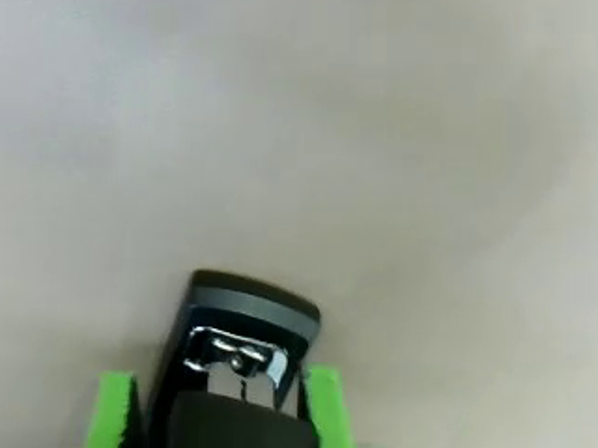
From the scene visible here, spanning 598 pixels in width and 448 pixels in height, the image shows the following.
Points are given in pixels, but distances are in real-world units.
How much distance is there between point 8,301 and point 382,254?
3.66 inches

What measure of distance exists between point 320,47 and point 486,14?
0.124ft

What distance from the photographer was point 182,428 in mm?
114

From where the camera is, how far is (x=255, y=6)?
0.447 feet

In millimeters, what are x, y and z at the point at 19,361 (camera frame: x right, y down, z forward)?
(-73, 37, 166)

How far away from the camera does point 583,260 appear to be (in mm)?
165

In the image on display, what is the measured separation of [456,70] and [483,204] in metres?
0.033

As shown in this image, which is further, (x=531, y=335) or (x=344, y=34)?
(x=531, y=335)

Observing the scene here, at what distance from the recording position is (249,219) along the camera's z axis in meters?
0.154

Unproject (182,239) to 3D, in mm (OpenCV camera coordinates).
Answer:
(-27, 4, 155)

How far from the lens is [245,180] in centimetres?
15.1

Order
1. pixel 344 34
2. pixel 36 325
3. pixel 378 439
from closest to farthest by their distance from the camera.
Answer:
pixel 344 34
pixel 36 325
pixel 378 439

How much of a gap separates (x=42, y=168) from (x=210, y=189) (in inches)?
1.54

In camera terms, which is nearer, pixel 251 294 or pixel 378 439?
pixel 251 294

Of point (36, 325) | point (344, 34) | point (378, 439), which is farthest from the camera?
point (378, 439)

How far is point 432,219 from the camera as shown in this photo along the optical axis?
15.8 centimetres

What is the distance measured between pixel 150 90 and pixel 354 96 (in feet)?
0.145

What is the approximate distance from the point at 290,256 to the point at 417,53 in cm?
5.5

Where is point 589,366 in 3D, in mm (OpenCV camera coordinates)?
(83, 40, 178)

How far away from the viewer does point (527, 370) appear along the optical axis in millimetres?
177

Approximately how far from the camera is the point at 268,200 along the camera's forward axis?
153 mm

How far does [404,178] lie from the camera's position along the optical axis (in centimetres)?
15.3
